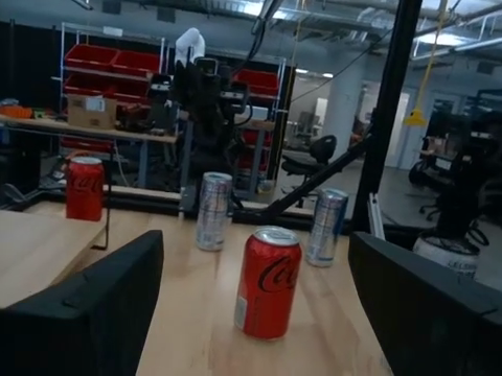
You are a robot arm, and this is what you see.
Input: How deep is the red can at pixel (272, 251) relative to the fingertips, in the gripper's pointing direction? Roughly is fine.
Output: 22 cm
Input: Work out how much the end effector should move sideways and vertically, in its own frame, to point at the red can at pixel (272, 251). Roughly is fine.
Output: 3 cm to the right, 13 cm down
